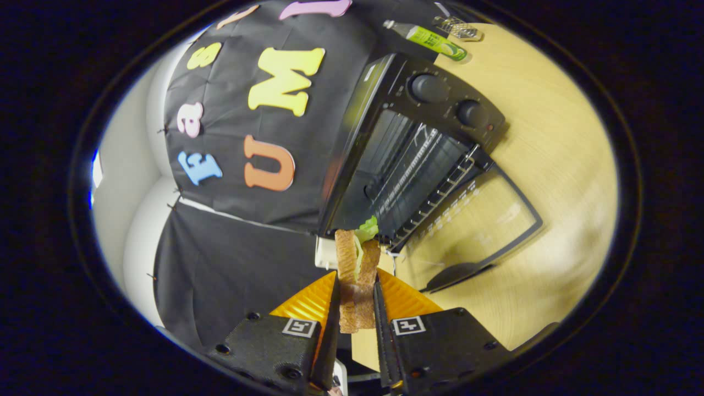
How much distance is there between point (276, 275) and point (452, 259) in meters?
0.871

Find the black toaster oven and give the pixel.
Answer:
(418, 143)

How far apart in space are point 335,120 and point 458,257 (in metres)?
0.632

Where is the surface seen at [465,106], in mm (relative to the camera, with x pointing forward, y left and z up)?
(136, -116, 115)

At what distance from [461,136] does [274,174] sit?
2.552 ft

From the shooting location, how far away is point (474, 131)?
164 mm

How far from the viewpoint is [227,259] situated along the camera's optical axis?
745mm

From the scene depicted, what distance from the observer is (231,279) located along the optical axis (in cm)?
67.4

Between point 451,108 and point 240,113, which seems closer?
point 451,108

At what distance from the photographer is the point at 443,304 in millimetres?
222

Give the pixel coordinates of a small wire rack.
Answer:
(456,26)

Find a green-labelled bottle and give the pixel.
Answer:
(434, 39)

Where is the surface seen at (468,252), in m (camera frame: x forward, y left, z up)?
(0.212, -0.163, -0.086)

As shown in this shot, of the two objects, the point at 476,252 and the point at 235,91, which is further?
the point at 235,91

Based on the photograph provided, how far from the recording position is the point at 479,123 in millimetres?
143

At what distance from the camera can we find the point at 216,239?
31.60 inches

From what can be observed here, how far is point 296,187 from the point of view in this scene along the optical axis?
80.4 centimetres

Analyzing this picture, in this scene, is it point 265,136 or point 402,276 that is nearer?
point 402,276

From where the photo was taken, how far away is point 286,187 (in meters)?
0.802

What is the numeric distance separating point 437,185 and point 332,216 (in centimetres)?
16.9
